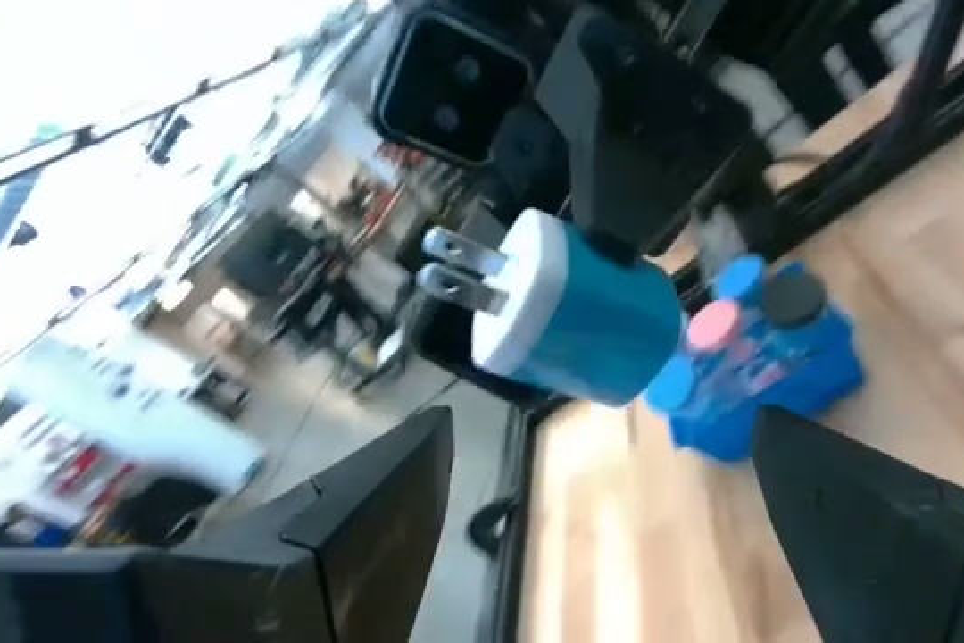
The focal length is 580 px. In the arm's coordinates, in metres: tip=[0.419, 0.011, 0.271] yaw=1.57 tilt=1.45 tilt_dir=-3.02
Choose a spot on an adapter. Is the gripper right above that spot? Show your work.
Adapter: at (575, 325)
Where the gripper would land: (606, 427)
Offset right in the picture ~ 0.010 m, ignoring height (the point only appears left of the landing spot because of the viewpoint)
Offset up in the picture ~ 0.004 m
Picture right, in the arm's axes = (cos(yaw), sin(yaw)) = (cos(1.57), sin(1.57)) = (0.001, 1.000)
Picture up, in the arm's axes = (-sin(yaw), cos(yaw)) = (-1.000, 0.001)
Move = offset right * picture right + offset up * picture up = 0.010 * (0.001, 1.000) + 0.004 * (-1.000, 0.001) = (-0.004, 0.010) m
Target = tip + move = (0.419, 0.011) + (-0.004, 0.010) = (0.415, 0.021) m
Distance to move = sqrt((-0.004)**2 + 0.010**2) = 0.011 m
Lined up (within 0.02 m)? 0.011 < 0.02, so yes
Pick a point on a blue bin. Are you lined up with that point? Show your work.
Blue bin: at (761, 379)
Where the gripper would land: (606, 427)
Offset right in the picture ~ -0.016 m, ignoring height (the point only appears right of the landing spot because of the viewpoint)
Offset up in the picture ~ 0.254 m
Picture right, in the arm's axes = (cos(yaw), sin(yaw)) = (cos(1.57), sin(1.57)) = (0.001, 1.000)
Picture up, in the arm's axes = (-sin(yaw), cos(yaw)) = (-1.000, 0.001)
Move = offset right * picture right + offset up * picture up = -0.016 * (0.001, 1.000) + 0.254 * (-1.000, 0.001) = (-0.254, -0.016) m
Target = tip + move = (0.419, 0.011) + (-0.254, -0.016) = (0.165, -0.005) m
Distance to move = sqrt((-0.254)**2 + (-0.016)**2) = 0.255 m
Lined up (within 0.02 m)? 0.255 >= 0.02, so no
